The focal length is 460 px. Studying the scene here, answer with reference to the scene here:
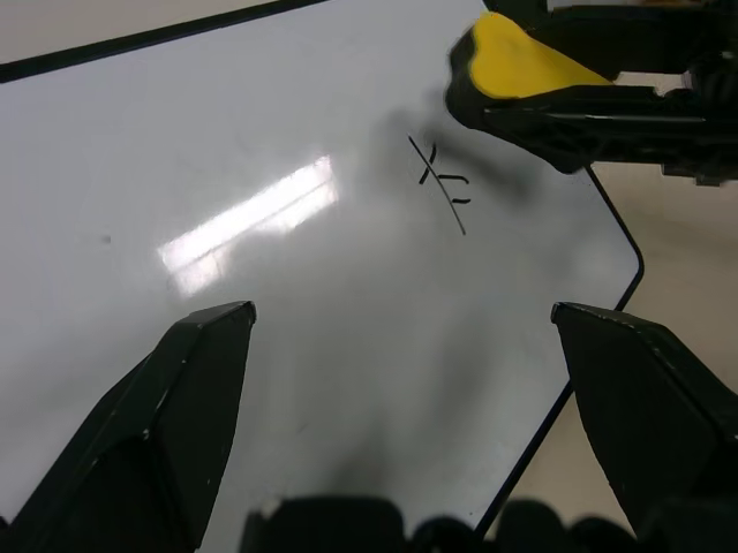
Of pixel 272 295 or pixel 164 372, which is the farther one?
pixel 272 295

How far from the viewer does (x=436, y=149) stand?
0.180m

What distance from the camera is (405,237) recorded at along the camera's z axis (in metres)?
0.165

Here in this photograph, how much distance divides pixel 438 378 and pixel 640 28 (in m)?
0.135

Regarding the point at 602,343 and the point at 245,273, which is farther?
the point at 245,273

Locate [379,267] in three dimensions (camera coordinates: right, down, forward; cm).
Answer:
(0.4, -0.4, 15.7)

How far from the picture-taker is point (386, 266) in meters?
0.159

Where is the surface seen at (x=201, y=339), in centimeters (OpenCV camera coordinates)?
(-2.7, 1.0, 7.4)

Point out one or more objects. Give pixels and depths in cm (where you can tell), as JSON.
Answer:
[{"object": "yellow eraser", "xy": [513, 63], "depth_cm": 14.5}, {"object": "whiteboard", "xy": [232, 230]}]

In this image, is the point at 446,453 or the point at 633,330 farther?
the point at 446,453

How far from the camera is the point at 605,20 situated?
5.83 inches

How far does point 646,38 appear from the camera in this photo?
0.491ft

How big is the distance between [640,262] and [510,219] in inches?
3.40

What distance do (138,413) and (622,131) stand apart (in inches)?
5.59

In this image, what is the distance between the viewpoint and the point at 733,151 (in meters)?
0.130

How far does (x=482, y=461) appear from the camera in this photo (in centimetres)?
15.4

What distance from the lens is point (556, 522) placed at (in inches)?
2.24

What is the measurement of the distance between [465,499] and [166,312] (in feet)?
0.359
